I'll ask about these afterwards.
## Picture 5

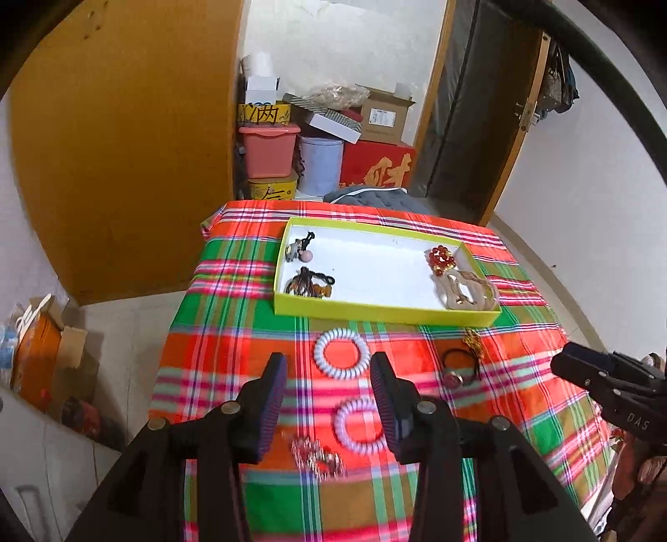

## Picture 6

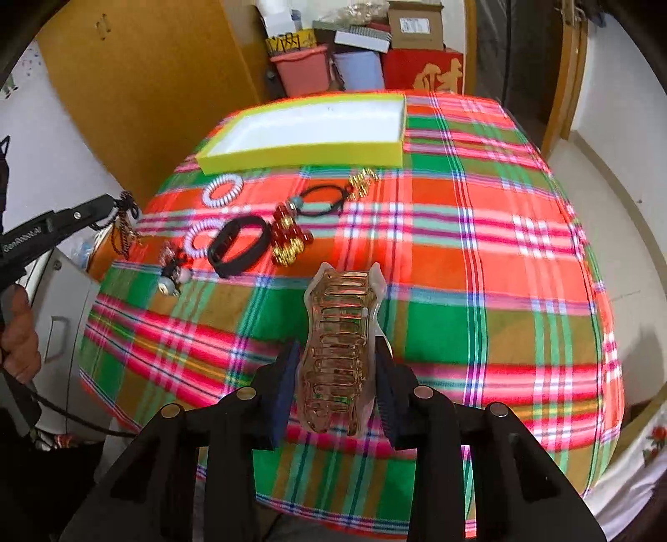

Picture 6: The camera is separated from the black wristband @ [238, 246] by 23 cm.
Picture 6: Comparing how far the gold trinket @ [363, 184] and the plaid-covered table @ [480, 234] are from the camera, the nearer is the plaid-covered table.
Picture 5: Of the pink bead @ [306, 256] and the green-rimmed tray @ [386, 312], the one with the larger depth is the pink bead.
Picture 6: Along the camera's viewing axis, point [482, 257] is 18 cm out.
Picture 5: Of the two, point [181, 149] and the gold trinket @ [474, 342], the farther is point [181, 149].
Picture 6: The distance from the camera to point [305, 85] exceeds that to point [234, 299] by 61 cm.
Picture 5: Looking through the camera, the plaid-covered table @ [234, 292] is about 28 cm away.
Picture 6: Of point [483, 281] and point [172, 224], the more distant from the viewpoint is point [172, 224].
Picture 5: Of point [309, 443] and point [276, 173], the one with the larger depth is point [276, 173].
